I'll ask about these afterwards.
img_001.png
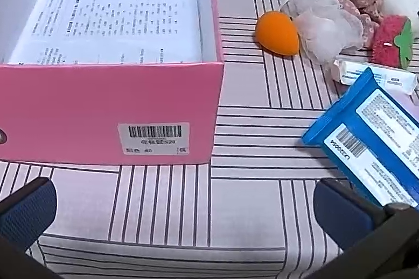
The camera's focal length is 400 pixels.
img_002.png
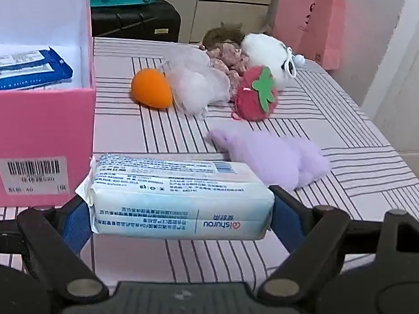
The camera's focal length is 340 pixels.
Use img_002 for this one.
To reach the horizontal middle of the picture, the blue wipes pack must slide right.
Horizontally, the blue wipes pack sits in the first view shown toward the right.
